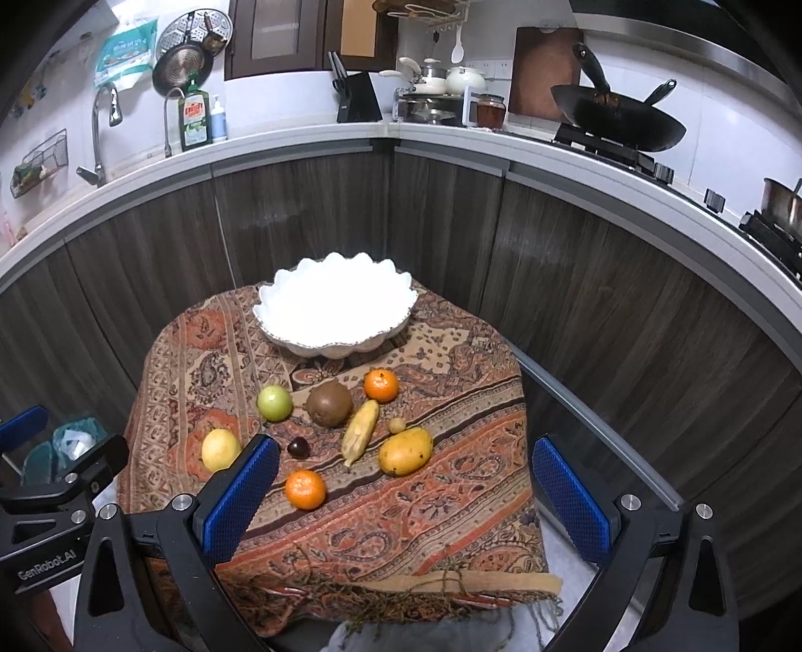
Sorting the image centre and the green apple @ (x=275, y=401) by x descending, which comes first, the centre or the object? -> the centre
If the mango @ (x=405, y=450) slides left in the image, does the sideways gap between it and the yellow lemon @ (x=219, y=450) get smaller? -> yes
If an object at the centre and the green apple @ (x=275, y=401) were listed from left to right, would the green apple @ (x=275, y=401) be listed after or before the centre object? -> before
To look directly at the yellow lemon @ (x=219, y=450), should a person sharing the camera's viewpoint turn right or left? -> left
